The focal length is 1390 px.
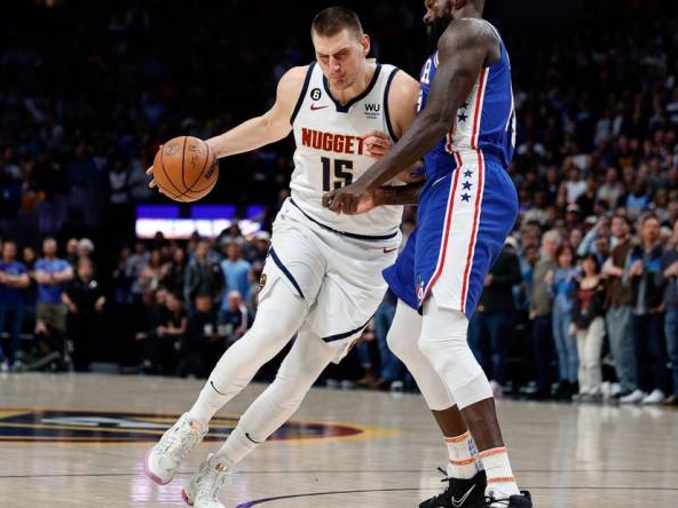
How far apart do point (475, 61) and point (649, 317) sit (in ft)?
33.6

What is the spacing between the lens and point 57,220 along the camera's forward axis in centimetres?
2297

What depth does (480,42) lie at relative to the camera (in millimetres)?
5516

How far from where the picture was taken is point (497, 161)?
568 cm

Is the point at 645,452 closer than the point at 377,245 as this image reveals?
No

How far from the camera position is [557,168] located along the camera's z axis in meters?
19.6

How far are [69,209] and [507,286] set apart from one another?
9451 millimetres

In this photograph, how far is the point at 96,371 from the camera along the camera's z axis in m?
20.3

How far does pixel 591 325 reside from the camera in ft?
50.7

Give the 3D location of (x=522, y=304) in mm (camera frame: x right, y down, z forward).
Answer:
(2249, 624, 16954)

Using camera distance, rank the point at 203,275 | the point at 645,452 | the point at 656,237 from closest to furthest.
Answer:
the point at 645,452
the point at 656,237
the point at 203,275

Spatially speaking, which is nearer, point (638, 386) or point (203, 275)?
point (638, 386)

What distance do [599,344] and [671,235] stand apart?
146cm

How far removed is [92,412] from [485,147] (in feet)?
21.9

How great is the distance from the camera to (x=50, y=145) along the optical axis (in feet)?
84.1

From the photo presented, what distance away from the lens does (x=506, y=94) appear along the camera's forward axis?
5.66m

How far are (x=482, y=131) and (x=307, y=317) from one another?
3.70 ft

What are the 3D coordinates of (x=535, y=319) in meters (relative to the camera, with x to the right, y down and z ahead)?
(2.30, 0.77, 16.23)

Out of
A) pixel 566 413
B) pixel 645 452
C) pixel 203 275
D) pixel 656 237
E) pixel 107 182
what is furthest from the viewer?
pixel 107 182

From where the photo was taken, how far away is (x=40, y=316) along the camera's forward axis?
20.1 m

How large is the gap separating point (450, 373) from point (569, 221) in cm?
1175

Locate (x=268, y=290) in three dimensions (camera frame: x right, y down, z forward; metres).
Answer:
(-0.30, 0.15, 5.93)

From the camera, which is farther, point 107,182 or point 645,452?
point 107,182
